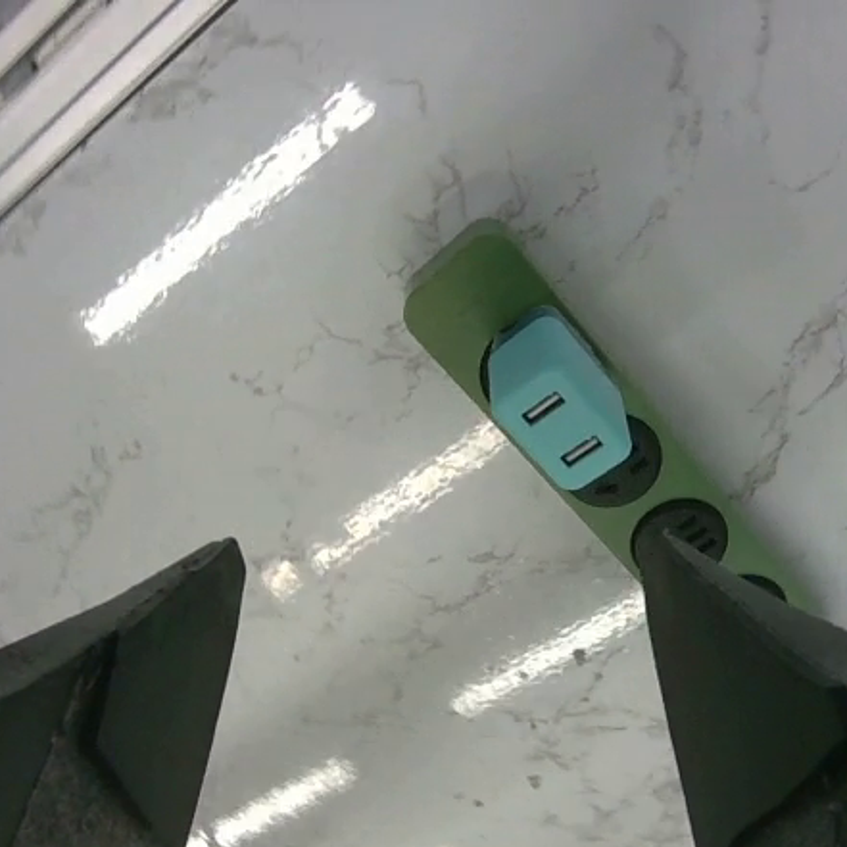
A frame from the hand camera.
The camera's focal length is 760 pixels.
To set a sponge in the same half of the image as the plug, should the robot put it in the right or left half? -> Right
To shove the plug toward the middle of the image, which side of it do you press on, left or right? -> Right
